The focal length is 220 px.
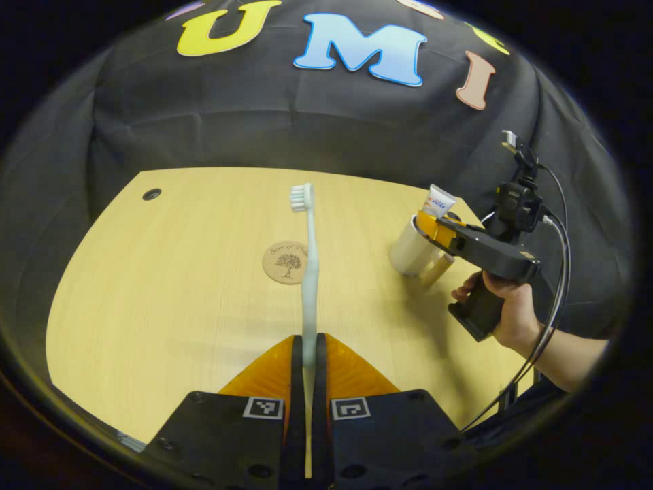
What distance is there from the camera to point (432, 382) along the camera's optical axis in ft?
0.949

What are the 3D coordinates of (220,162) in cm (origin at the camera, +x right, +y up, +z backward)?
(-37.2, 34.1, -66.3)

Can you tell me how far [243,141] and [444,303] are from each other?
0.785 metres

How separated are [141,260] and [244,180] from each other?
385mm

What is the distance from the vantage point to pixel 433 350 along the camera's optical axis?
0.338m

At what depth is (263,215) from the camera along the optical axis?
495 millimetres

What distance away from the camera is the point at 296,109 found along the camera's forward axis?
545mm

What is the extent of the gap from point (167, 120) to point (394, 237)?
34.02 inches

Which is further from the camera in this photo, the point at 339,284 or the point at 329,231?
the point at 329,231

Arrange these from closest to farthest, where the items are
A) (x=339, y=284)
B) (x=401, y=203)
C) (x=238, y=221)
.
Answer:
1. (x=339, y=284)
2. (x=238, y=221)
3. (x=401, y=203)

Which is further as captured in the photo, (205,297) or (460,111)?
(460,111)

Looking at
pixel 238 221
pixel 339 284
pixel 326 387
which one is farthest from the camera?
pixel 238 221

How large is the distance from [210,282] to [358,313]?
0.902 feet

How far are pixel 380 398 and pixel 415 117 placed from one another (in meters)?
0.785

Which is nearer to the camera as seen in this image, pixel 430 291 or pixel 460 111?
pixel 430 291

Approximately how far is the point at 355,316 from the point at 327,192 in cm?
40.8

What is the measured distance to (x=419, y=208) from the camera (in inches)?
25.85

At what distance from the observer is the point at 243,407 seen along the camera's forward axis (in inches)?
2.09

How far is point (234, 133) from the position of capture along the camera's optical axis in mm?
584

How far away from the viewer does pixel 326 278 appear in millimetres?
409

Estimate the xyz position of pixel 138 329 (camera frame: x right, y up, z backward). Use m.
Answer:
(-0.320, -0.165, -0.241)

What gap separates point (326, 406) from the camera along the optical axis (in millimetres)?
64

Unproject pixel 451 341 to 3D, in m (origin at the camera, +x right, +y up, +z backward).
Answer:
(0.264, -0.222, -0.357)
